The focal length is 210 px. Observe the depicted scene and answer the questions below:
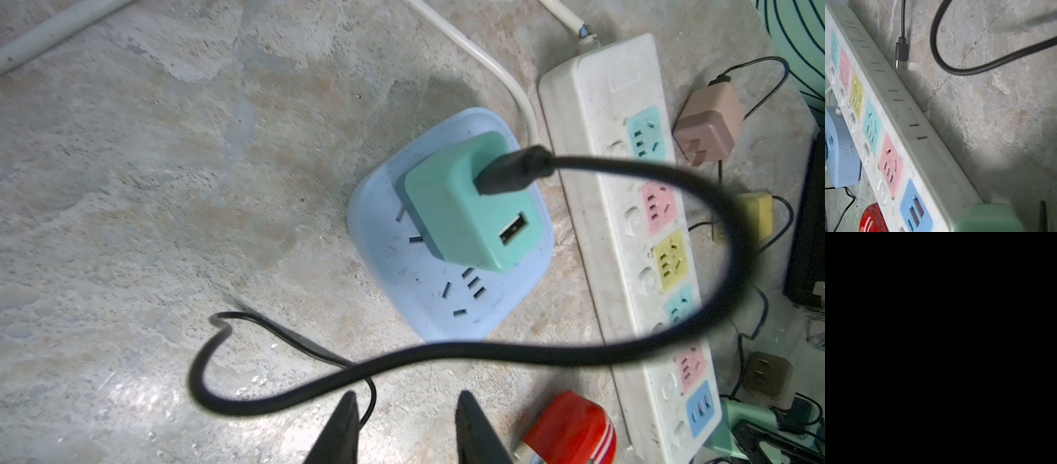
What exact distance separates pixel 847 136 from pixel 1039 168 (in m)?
0.28

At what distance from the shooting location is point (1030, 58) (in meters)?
0.10

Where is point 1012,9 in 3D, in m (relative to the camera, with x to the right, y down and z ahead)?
(0.037, -0.051, 0.105)

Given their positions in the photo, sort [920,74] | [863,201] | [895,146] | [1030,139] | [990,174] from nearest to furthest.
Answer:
[1030,139] < [990,174] < [895,146] < [920,74] < [863,201]

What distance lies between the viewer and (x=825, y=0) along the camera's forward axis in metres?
0.42

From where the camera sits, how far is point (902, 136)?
148mm

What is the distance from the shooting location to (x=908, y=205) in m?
0.14

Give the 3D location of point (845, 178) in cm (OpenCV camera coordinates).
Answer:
(-13.4, 8.7, 33.0)

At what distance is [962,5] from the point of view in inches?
5.33

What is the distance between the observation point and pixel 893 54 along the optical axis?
0.21m

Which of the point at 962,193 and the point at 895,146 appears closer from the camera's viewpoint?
the point at 962,193

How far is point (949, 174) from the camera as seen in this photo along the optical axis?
5.16 inches

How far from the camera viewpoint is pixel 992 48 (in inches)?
4.58

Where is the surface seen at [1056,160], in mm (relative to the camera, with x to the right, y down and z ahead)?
(54, 19, 86)

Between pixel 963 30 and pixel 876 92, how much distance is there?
0.270 feet

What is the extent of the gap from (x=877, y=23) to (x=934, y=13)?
10.5cm

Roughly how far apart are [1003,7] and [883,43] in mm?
154

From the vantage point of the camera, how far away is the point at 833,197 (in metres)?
0.51

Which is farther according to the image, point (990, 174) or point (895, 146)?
point (895, 146)

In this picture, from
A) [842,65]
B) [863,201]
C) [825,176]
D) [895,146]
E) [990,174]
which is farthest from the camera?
[825,176]

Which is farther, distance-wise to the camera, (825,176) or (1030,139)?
(825,176)

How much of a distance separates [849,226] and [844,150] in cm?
17.4
